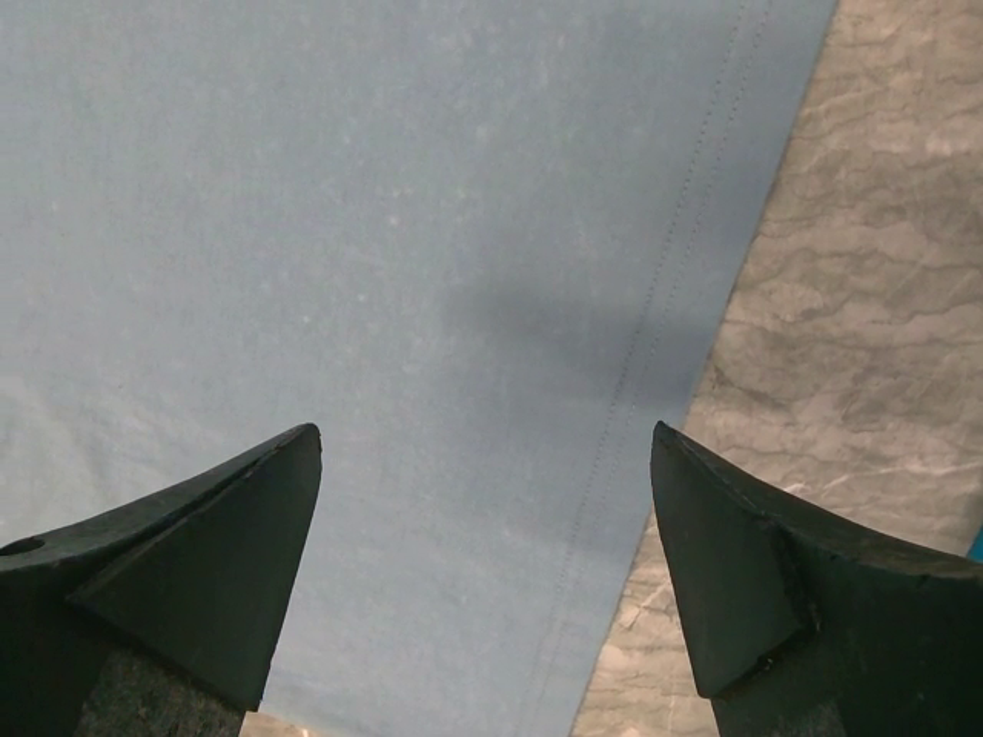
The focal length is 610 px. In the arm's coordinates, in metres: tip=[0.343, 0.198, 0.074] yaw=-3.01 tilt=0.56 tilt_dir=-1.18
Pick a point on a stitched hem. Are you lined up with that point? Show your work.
Stitched hem: pixel (688, 231)
Spot straight below the gripper: (519, 361)
Error right in the image ≈ 0.052 m
Error up in the image ≈ 0.045 m
Image right, in the arm's axes = (cos(yaw), sin(yaw)) = (cos(-3.01), sin(-3.01)) = (-0.991, -0.131)
Image up, in the arm's axes = (-sin(yaw), cos(yaw)) = (0.131, -0.991)
Move = error right × image right + error up × image up = 0.052 × (-0.991, -0.131) + 0.045 × (0.131, -0.991) = (-0.046, -0.051) m
Goal = tip + move = (0.343, 0.198) + (-0.046, -0.051) = (0.297, 0.147) m
Distance to move = √((-0.046)² + (-0.051)²) = 0.069 m
Lined up (within 0.02 m)? 0.069 ≥ 0.02, so no
